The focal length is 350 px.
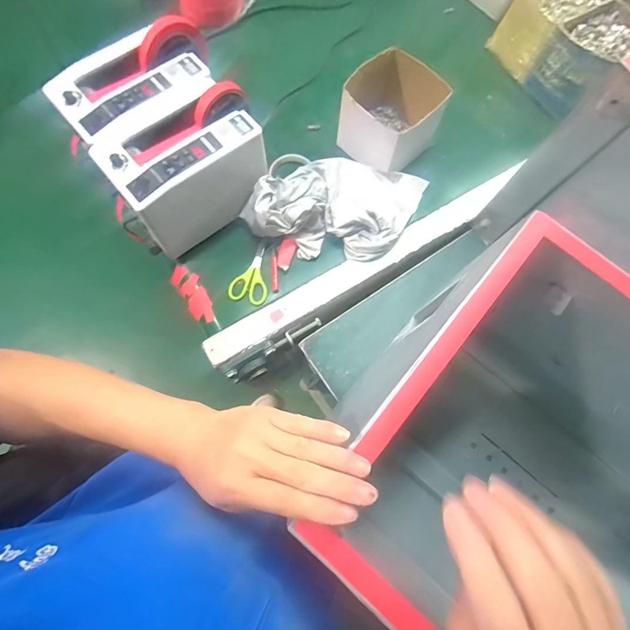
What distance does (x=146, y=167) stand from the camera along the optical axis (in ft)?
1.551

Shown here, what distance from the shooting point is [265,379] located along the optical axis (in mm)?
793

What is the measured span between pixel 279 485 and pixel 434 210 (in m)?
0.567

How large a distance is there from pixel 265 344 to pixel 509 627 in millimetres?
454

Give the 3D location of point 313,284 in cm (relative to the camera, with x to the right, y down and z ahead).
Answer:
(-0.2, -5.0, 58.0)

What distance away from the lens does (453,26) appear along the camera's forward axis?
787mm

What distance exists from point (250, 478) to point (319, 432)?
0.052 m

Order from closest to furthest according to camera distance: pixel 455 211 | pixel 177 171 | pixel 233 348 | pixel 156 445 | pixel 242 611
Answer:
pixel 242 611 < pixel 156 445 < pixel 177 171 < pixel 233 348 < pixel 455 211

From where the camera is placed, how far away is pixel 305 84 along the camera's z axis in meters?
0.696

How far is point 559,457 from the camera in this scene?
59.5cm

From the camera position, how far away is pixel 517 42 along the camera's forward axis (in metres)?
0.698

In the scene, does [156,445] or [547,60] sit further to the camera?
[547,60]

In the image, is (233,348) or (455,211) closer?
(233,348)

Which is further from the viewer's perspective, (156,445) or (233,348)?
(233,348)

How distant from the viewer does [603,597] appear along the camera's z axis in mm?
145

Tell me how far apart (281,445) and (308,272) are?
15.46 inches

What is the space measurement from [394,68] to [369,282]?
365mm

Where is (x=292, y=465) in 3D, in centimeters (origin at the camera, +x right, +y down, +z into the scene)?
(-1.4, 9.5, 22.4)

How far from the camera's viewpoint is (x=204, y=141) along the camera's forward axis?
1.618 ft

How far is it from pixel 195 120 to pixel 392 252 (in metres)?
0.367

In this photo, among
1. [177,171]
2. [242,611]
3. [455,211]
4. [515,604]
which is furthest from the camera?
[455,211]

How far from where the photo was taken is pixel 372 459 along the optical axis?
9.16 inches

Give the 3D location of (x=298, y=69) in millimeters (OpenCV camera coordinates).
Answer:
(-33, -486, 700)
